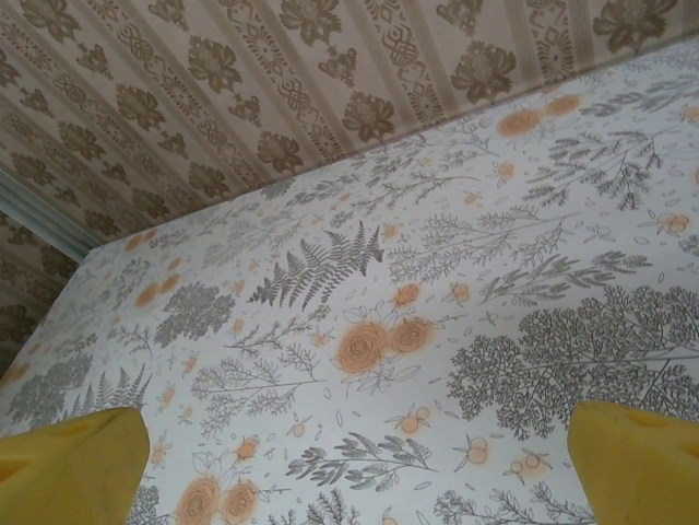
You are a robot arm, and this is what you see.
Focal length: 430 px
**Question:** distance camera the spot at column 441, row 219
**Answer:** 0.385 meters.

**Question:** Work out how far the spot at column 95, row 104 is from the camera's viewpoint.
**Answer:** 0.579 meters.

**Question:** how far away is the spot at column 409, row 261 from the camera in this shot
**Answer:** 0.372 meters.

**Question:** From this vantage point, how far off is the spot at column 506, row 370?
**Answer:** 0.270 meters.

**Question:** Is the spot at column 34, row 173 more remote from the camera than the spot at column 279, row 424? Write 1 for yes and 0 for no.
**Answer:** 1

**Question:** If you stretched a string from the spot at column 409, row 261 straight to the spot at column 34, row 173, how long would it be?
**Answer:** 0.693 meters.

